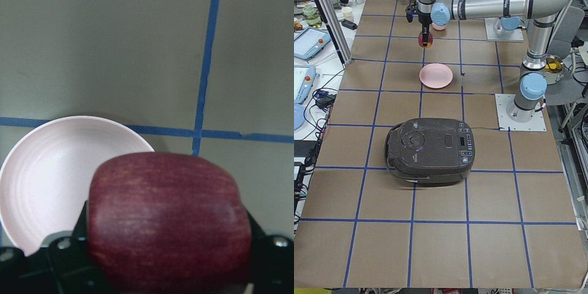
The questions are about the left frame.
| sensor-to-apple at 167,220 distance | 116 millimeters |
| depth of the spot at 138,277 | 109 millimeters |
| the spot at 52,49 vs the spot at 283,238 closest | the spot at 283,238 |
